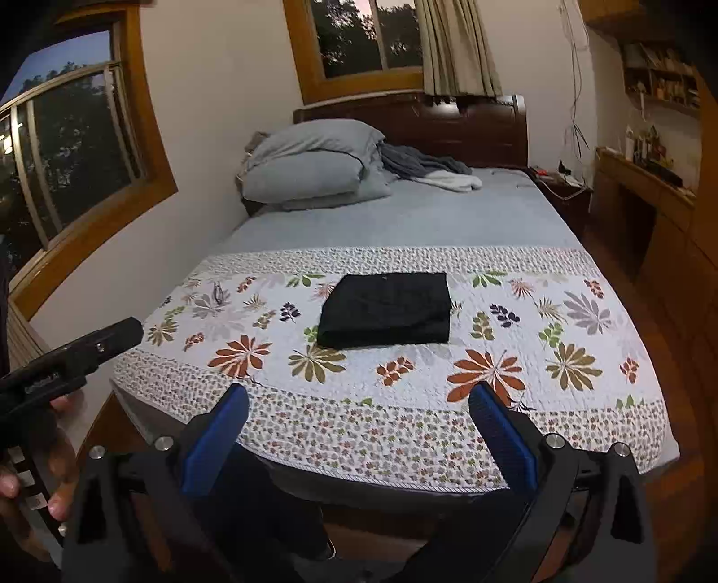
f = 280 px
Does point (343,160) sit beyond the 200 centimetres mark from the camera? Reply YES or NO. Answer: NO.
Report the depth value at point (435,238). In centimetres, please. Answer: 103 centimetres.
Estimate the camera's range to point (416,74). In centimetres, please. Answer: 151 centimetres.
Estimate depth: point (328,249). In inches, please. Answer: 43 inches.
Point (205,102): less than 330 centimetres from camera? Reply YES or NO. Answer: YES.
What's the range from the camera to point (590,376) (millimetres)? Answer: 434 millimetres.
